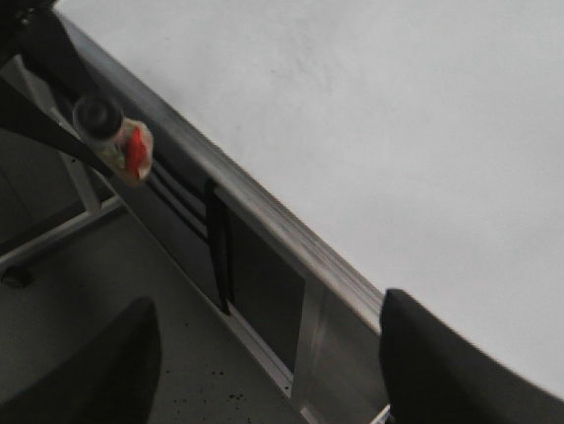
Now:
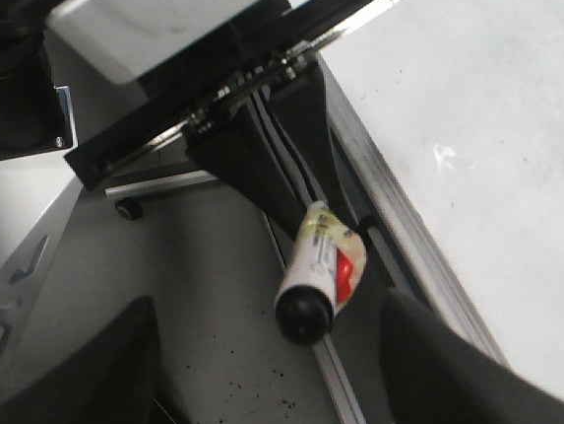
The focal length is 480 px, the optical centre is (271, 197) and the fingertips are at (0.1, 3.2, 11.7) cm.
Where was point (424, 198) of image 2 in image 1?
[218, 132]
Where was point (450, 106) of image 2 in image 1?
[212, 51]
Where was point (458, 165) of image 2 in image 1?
[231, 95]
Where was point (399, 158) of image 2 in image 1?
[190, 109]
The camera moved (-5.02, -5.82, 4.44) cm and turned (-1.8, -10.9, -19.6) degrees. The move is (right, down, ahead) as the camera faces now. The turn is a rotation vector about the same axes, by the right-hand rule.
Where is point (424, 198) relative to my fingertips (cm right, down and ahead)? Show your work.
Same point in image 1: (218, 132)
Lens distortion: small
Corrected for the turn = (218, 132) rotated by (1.8, 10.9, 19.6) degrees = (335, 118)
Shift in x = 335 - 424 = -89 px
Pixels from centre = 335 - 271 = 64 px
Depth = (focal length · move right - pixels from centre · move ahead) / shift = (480 · (-5.02) - 64 · 4.44) / (-89) = (-2409.6 - 284.16) / (-89) = -2693.76 / (-89) = 30.3 cm
Right of the camera = (x - centre x) · depth / focal length = (424 - 271) · 30.3 / 480 = 9.7 cm
Down from the camera = (y - centre y) · depth / focal length = (198 - 197) · 30.3 / 480 = 0.1 cm
Offset = (right, down, depth) - fingertips = (9.7, 0.1, 30.3) - (0.1, 3.2, 11.7) = (9.6, -3.1, 18.6) cm
Between the fingers? no
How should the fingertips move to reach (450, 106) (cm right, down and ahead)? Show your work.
Same point in image 1: (212, 51)
Lens distortion: small
Corrected for the turn = (212, 51) rotated by (1.8, 10.9, 19.6) degrees = (358, 38)
Shift in x = 358 - 450 = -92 px
Pixels from centre = 358 - 271 = 87 px
Depth = (focal length · move right - pixels from centre · move ahead) / shift = (480 · (-5.02) - 87 · 4.44) / (-92) = (-2409.6 - 386.28) / (-92) = -2795.88 / (-92) = 30.4 cm
Right of the camera ≈ 11.2 cm
Down from the camera ≈ -5.7 cm
Offset = (right, down, depth) - fingertips = (11.2, -5.7, 30.4) - (0.1, 3.2, 11.7) = (11.1, -8.9, 18.7) cm
Between the fingers? no
